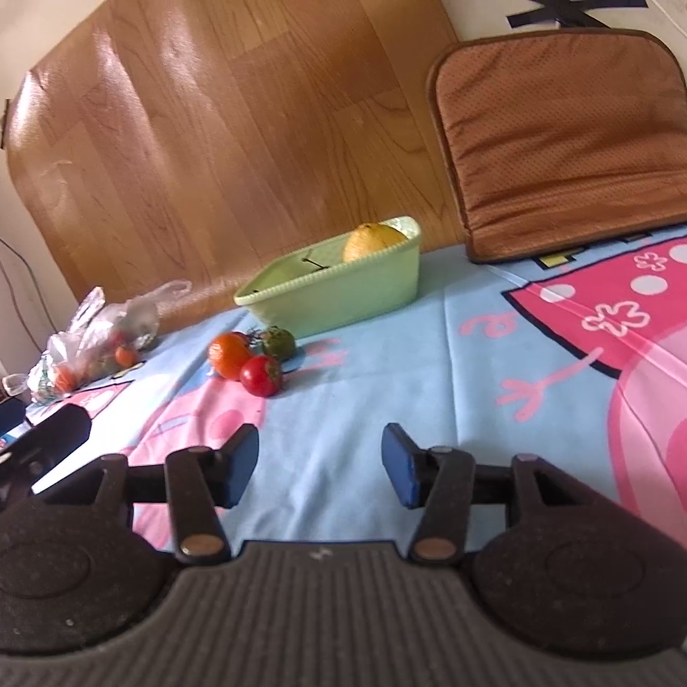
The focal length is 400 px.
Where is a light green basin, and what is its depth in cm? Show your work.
Position in the image: (339, 295)
Endpoints: (248, 309), (420, 256)
Size in pixels = √((420 - 248)² + (309 - 256)²) = 180 px
True size ≈ 15.1 cm
Depth = focal length × true size / size in pixels = 400 × 15.1 / 180 = 33.6 cm
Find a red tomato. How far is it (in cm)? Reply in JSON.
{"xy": [260, 375], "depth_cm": 26.6}
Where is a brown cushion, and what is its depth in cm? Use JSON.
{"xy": [565, 142], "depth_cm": 35.6}
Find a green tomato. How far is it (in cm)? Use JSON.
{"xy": [278, 342], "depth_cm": 31.1}
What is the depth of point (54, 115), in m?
0.477
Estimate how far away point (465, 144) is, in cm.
39.7
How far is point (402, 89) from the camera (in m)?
0.389
